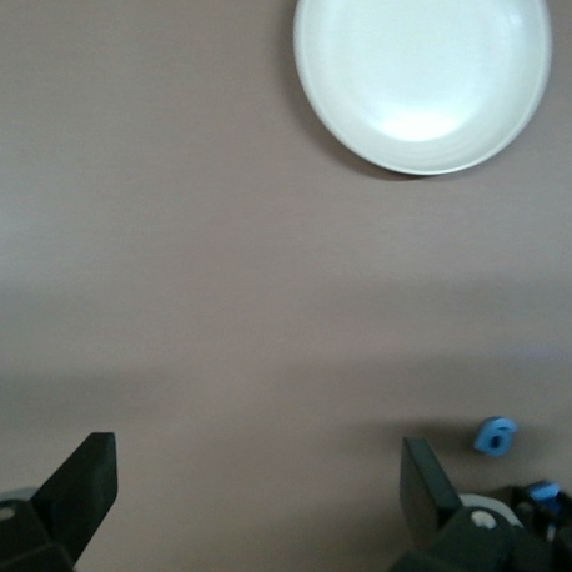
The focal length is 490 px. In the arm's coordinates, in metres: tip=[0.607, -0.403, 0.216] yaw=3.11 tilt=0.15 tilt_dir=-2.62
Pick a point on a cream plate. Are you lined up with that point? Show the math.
Cream plate: pixel (424, 66)
Spot straight below the gripper: (242, 354)
Offset right in the picture ~ 0.149 m
Offset up in the picture ~ 0.227 m
Picture right, in the arm's axes = (cos(yaw), sin(yaw)) = (cos(3.11), sin(3.11)) = (-1.000, 0.032)
Picture up, in the arm's axes = (-sin(yaw), cos(yaw)) = (-0.032, -1.000)
Move = offset right * picture right + offset up * picture up = 0.149 * (-1.000, 0.032) + 0.227 * (-0.032, -1.000) = (-0.156, -0.222) m
Target = tip + move = (0.607, -0.403) + (-0.156, -0.222) = (0.451, -0.625) m
Distance to move = sqrt((-0.156)**2 + (-0.222)**2) = 0.271 m
Lined up (within 0.02 m)? 0.271 >= 0.02, so no
